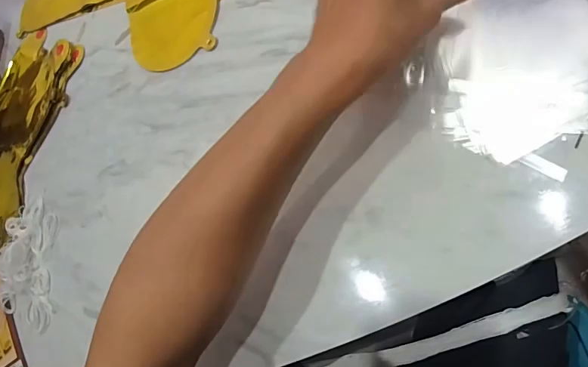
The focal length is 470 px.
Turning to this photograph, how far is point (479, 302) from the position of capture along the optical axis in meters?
0.483

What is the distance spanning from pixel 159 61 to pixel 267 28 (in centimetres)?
12.3

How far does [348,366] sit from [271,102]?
34.8 centimetres

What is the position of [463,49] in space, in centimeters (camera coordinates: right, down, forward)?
(12.9, -10.4, 33.2)

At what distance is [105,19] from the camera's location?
20.17 inches

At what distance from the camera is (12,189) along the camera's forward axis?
52.1 cm

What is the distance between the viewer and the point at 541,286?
444 millimetres

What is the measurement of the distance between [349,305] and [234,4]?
0.303 metres

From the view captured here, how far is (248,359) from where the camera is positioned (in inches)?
14.32

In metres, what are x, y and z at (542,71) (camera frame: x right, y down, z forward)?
(0.185, -0.084, 0.307)

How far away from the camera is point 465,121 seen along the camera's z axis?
1.054 feet

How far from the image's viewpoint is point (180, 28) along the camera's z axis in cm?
44.7

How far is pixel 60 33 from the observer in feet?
1.811

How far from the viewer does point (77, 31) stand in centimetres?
53.5

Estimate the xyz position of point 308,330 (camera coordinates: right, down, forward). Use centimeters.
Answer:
(0.7, 11.3, 34.8)
